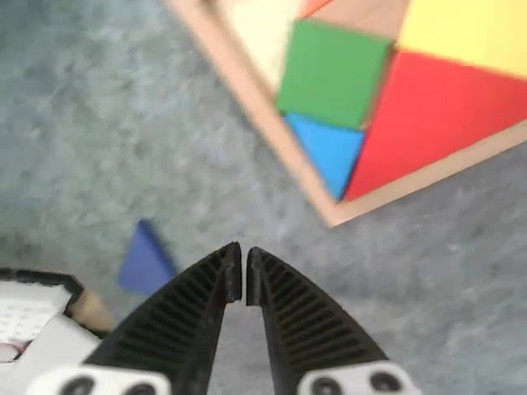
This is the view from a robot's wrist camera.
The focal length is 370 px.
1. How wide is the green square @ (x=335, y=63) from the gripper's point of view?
1.4in.
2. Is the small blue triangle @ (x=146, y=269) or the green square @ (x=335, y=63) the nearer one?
The green square.
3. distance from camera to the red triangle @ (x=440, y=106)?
5.8in.
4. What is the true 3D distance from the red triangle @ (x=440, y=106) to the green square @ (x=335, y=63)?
1.8in.
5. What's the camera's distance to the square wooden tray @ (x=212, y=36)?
5.8in.
